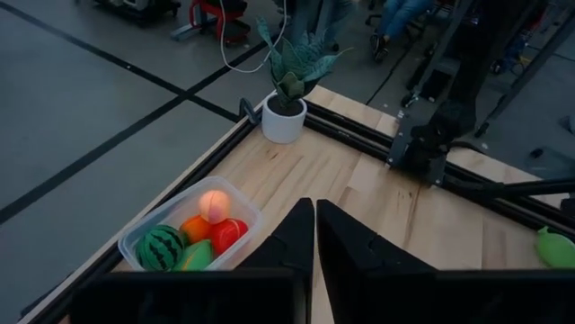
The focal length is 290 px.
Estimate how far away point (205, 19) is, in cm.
282.8
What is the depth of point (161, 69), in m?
2.348
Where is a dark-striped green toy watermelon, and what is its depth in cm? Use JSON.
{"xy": [160, 244], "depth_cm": 37.4}
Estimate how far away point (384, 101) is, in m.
2.492
